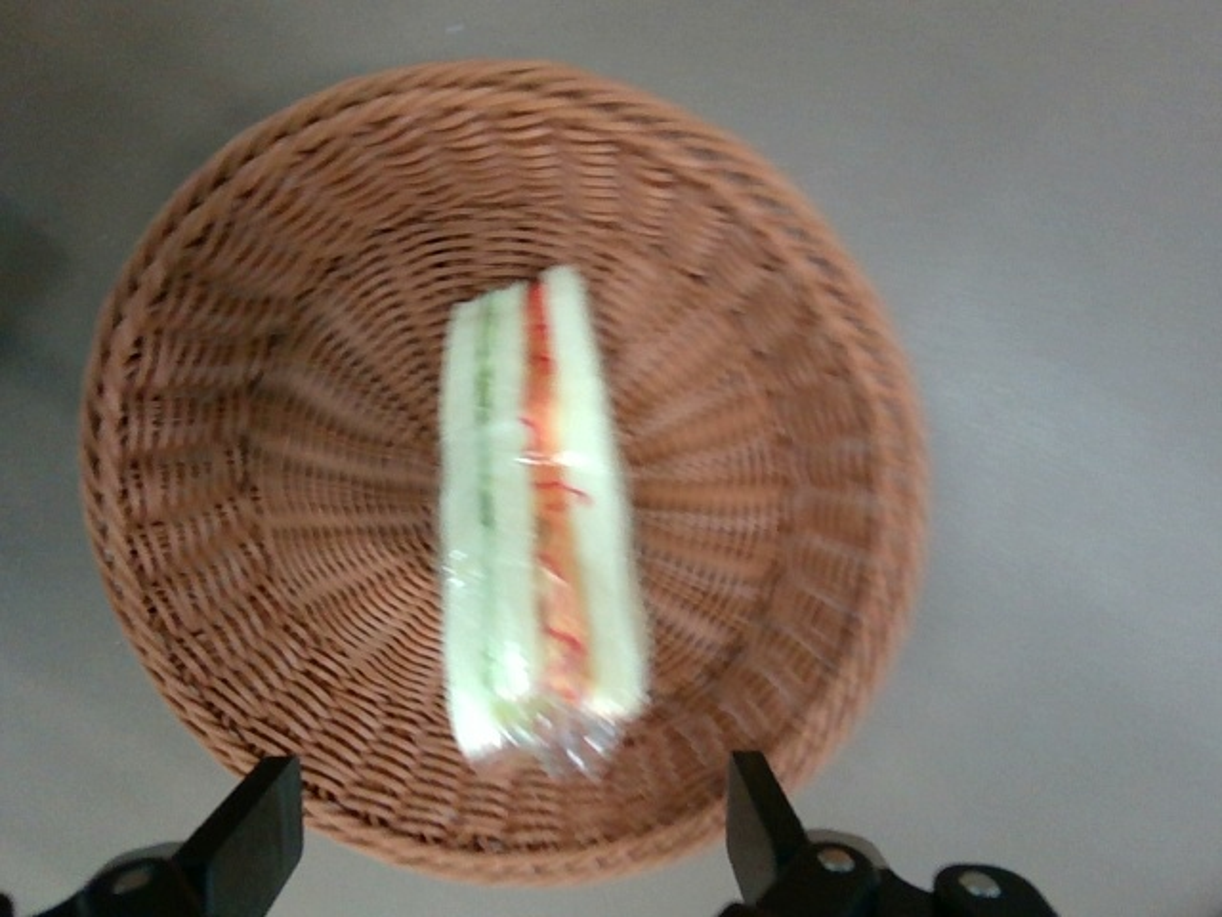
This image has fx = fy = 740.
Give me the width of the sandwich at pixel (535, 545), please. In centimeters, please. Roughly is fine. About 6 centimeters, judging by the image.
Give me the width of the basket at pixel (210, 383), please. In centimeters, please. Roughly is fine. About 29 centimeters, judging by the image.
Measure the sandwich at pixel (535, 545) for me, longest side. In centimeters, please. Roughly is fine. I'd say 15 centimeters.
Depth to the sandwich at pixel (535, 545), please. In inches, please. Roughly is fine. Roughly 8 inches.
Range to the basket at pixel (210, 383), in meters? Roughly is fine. Its depth is about 0.28 meters.
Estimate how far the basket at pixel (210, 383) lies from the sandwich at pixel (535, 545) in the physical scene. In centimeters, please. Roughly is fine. Just about 16 centimeters.
